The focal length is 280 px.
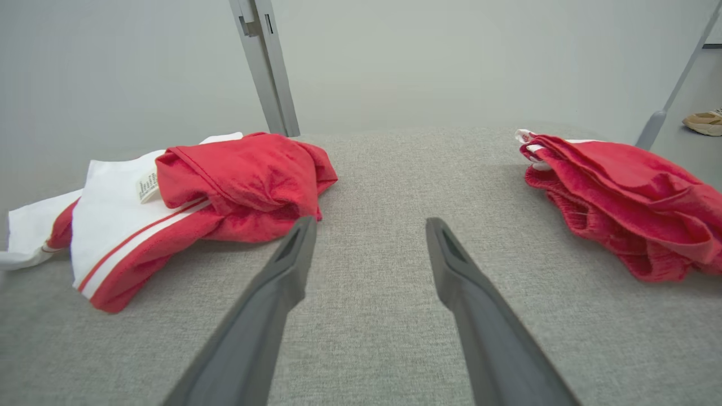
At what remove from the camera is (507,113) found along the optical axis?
686 millimetres

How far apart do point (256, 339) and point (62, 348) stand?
20.9 centimetres

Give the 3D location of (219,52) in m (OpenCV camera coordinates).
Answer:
(-0.301, -0.320, 0.588)

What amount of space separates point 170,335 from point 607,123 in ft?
3.254

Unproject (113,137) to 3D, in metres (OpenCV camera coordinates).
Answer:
(-0.634, -0.166, 0.696)

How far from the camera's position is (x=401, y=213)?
242 millimetres

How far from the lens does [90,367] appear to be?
0.158 metres

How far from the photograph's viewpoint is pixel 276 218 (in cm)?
21.5

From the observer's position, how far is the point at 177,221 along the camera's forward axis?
187mm

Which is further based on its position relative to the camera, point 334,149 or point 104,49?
point 104,49

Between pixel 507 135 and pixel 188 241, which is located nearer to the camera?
pixel 188 241

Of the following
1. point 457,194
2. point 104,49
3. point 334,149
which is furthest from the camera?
point 104,49

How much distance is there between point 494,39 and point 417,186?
1.684 ft

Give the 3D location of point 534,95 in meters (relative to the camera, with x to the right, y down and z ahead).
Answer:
(0.422, -0.257, 0.663)

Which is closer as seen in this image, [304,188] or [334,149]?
[304,188]

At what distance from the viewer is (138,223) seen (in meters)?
0.186

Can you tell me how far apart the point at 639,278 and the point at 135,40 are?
2.826 feet

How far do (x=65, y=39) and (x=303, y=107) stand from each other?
52.2 centimetres

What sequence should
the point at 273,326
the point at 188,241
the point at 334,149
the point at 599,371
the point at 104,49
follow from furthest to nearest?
the point at 104,49, the point at 334,149, the point at 188,241, the point at 599,371, the point at 273,326

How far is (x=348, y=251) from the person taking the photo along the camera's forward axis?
213mm

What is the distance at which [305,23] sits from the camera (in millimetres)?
560

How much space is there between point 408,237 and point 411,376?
0.099 metres

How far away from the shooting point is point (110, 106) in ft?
2.123
